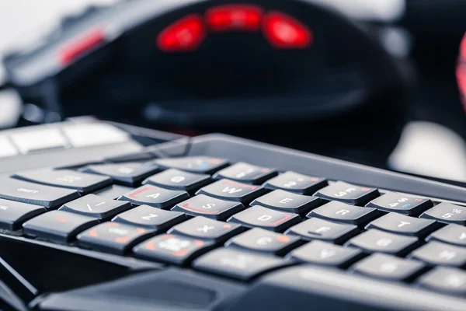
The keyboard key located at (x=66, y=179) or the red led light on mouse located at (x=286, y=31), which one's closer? The keyboard key is nearer the lens.
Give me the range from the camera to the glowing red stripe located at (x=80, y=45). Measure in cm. About 36.9 centimetres.
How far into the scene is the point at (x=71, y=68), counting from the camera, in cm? Its depth is about 36.4 centimetres.
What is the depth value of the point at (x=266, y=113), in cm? It's 35.8 centimetres away.
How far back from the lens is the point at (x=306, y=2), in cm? Somewhere near 37.1 centimetres.
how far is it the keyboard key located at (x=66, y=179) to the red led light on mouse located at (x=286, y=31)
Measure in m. My estimate is 0.136 metres.
